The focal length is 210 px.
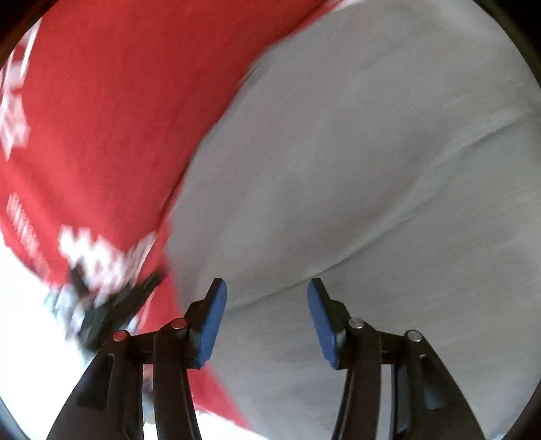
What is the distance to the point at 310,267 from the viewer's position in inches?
5.17

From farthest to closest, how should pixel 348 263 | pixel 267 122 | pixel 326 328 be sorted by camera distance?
pixel 267 122 > pixel 348 263 > pixel 326 328

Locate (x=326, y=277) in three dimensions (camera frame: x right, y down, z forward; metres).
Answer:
(0.037, 0.029, 0.122)

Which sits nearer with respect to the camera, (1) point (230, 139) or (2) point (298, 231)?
(2) point (298, 231)

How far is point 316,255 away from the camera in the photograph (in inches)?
5.04

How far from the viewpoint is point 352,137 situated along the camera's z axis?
11.2 centimetres

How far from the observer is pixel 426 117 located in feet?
0.255

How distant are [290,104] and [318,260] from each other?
12.1cm

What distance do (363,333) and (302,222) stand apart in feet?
0.278

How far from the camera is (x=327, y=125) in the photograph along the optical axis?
0.124m

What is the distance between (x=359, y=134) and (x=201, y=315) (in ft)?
0.428

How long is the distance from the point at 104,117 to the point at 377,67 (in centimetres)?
29.7

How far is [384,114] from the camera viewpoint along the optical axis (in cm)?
9.6

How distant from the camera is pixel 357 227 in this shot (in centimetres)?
11.0

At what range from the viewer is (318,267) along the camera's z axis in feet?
0.415

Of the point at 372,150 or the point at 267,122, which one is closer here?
the point at 372,150

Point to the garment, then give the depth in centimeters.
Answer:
(372, 152), 10.3 centimeters

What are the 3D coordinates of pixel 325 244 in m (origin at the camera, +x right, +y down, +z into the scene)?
(0.036, 0.009, 0.124)
